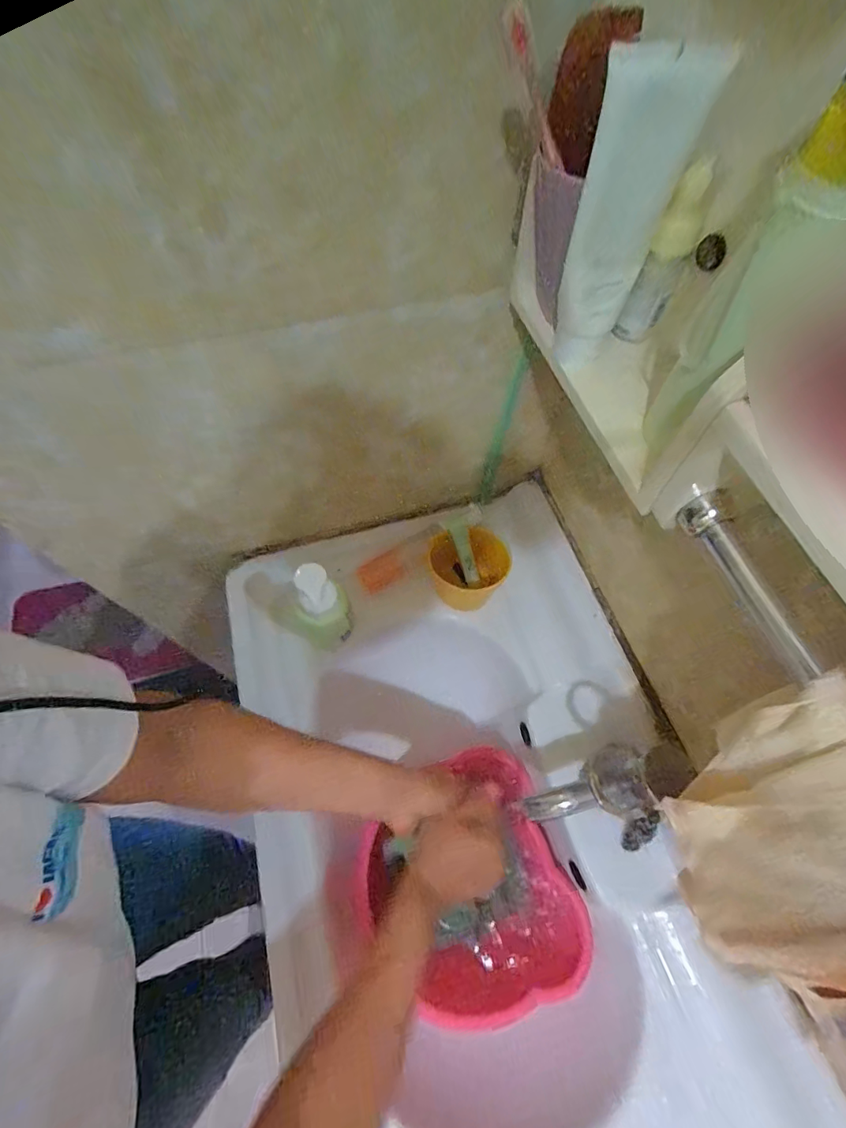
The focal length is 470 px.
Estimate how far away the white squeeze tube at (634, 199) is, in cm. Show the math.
Opposite edges: (715, 43), (564, 368)
Physical size ≈ 21.9 cm
Apparent size = √((715 − 564)² + (368 − 43)²) = 358 px
Depth = focal length × physical size ÷ apparent size = 470 × 21.9 ÷ 358 = 28.8 cm
